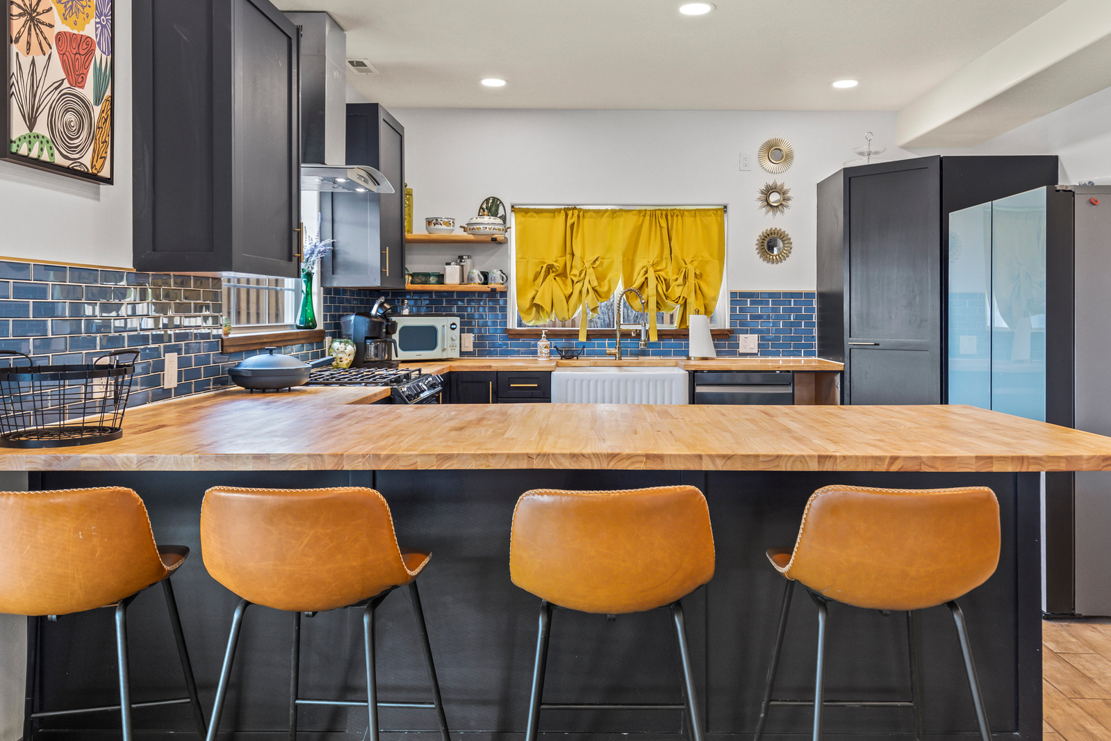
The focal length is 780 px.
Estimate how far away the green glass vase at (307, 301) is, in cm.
427.3
